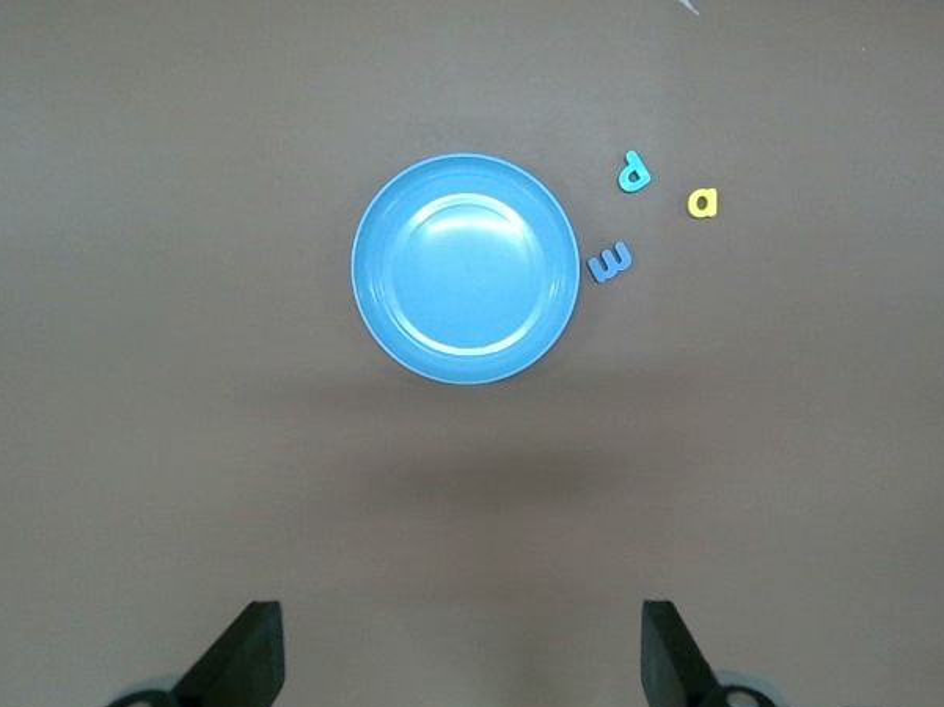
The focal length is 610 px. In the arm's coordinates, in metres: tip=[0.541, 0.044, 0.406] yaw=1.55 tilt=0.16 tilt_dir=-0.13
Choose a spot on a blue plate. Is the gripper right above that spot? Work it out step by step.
Blue plate: at (464, 255)
Going straight down, the gripper lands at: (499, 344)
Offset right in the image ≈ -0.029 m
Offset up in the image ≈ 0.079 m
Image right, in the arm's axes = (cos(yaw), sin(yaw)) = (cos(1.55), sin(1.55)) = (0.021, 1.000)
Image up, in the arm's axes = (-sin(yaw), cos(yaw)) = (-1.000, 0.021)
Move = offset right * image right + offset up * image up = -0.029 * (0.021, 1.000) + 0.079 * (-1.000, 0.021) = (-0.080, -0.027) m
Target = tip + move = (0.541, 0.044) + (-0.080, -0.027) = (0.461, 0.017) m
Distance to move = sqrt((-0.080)^2 + (-0.027)^2) = 0.084 m
Lined up (within 0.02 m)? 0.084 >= 0.02, so no
